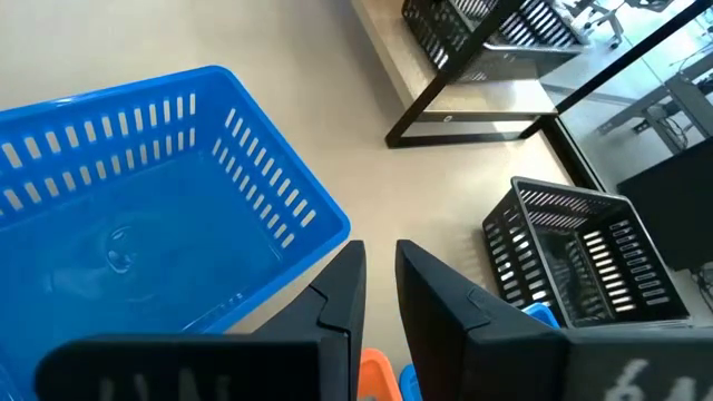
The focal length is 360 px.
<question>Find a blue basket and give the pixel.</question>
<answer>(145, 212)</answer>
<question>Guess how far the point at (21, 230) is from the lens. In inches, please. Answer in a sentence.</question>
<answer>The point at (21, 230) has a depth from the camera of 6.5 inches.</answer>
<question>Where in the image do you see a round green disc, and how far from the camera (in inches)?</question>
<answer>This photo doesn't show any round green disc.</answer>
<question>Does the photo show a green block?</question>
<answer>no</answer>
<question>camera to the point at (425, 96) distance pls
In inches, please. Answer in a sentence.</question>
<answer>In this image, the depth of the point at (425, 96) is roughly 10.1 inches.</answer>
